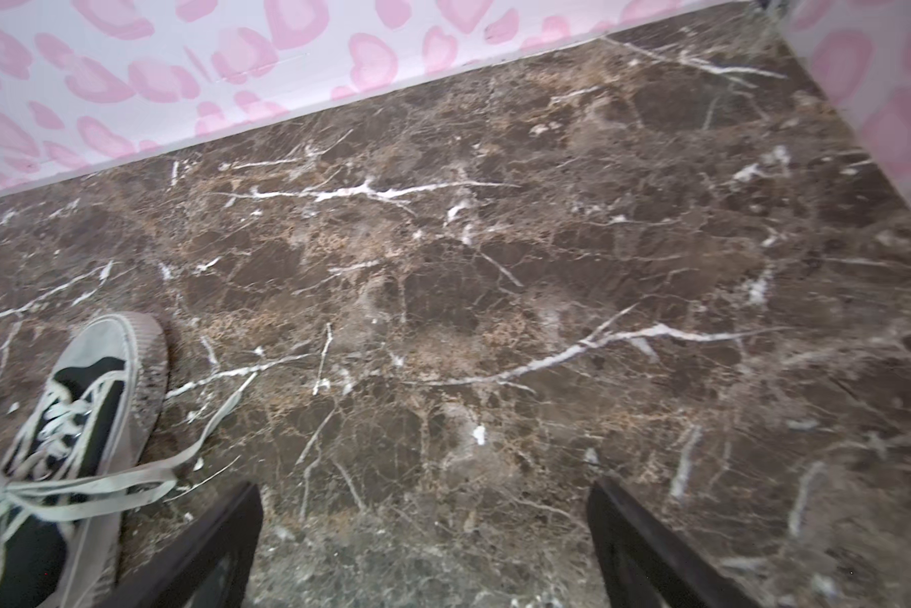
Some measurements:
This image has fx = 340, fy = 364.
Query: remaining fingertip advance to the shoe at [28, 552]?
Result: ~0.061 m
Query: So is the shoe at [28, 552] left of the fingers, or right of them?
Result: Left
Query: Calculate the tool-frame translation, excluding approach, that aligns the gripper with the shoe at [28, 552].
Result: Left by 0.239 m / down by 0.129 m
